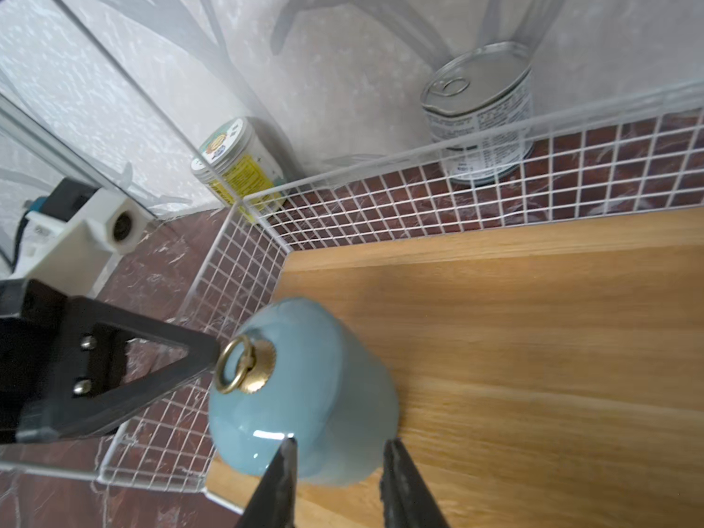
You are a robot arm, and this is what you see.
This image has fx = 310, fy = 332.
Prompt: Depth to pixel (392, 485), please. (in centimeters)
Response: It's roughly 7.8 cm from the lens.

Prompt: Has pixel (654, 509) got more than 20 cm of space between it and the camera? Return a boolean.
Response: False

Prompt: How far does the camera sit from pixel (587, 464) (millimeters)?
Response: Somewhere near 139 mm.

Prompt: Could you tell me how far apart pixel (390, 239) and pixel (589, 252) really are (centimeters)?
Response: That's roughly 13.5 cm.

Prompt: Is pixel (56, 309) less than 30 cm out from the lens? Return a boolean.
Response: True

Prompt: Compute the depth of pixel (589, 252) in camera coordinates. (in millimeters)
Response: It's about 185 mm away.

